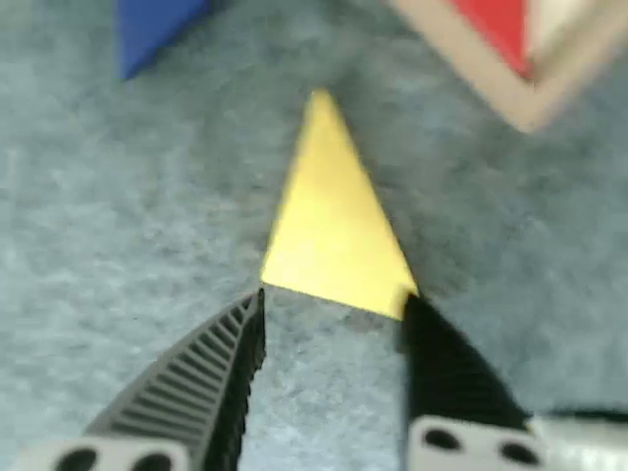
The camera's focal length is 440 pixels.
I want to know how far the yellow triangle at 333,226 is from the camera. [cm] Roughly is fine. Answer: Relative to the camera, the yellow triangle at 333,226 sits at a depth of 16 centimetres.
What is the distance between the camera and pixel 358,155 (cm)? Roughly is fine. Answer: From where the picture was taken, pixel 358,155 is about 15 centimetres away.
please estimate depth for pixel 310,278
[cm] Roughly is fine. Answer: The distance between the lens and pixel 310,278 is 17 centimetres.
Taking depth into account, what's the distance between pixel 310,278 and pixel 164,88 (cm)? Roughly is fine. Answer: The direct distance between pixel 310,278 and pixel 164,88 works out to 8 centimetres.
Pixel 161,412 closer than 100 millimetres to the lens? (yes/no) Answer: Yes.
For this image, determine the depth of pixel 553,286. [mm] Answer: Pixel 553,286 appears at a camera distance of 177 millimetres.
